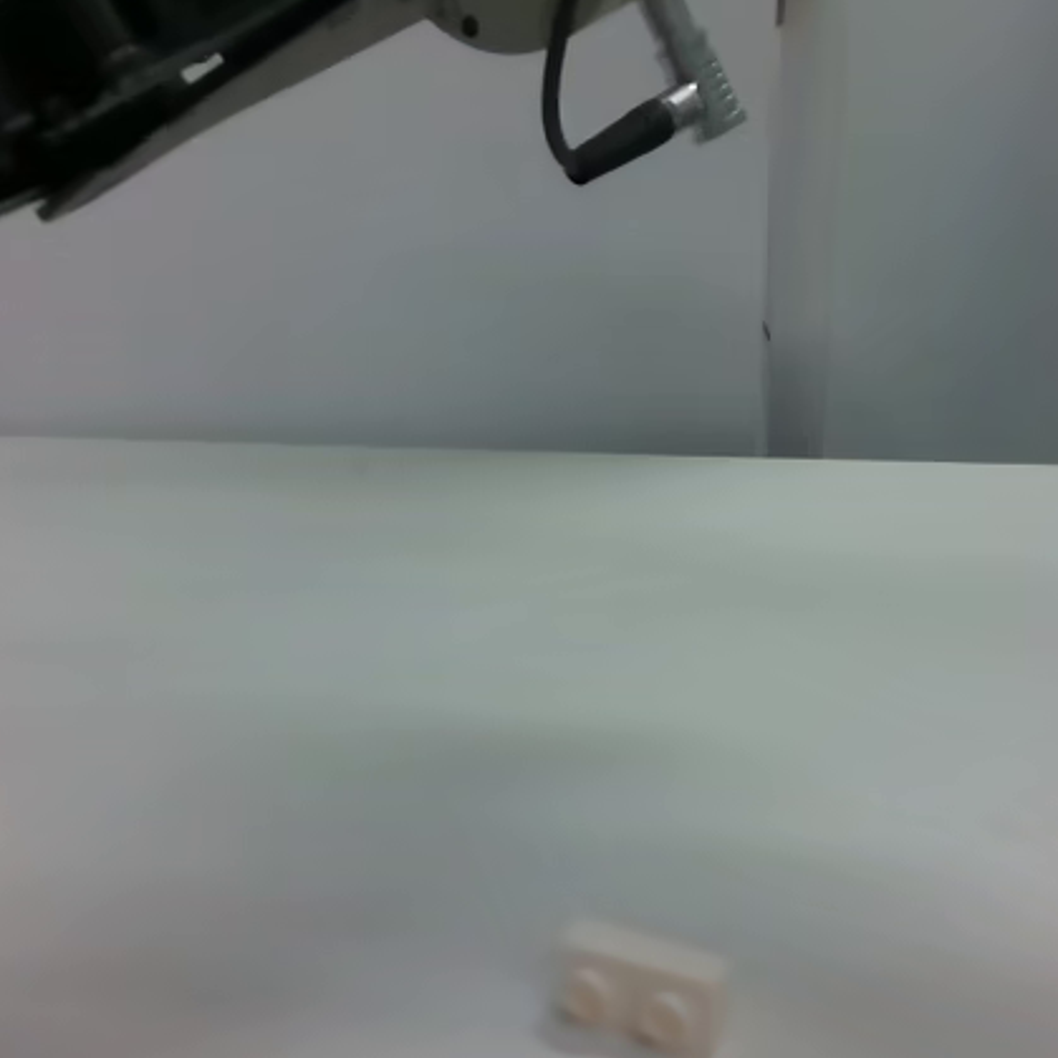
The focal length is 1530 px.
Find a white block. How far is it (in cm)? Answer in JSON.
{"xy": [642, 983], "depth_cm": 28.3}
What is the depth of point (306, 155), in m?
0.688
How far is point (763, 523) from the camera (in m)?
0.569
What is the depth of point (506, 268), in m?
0.695
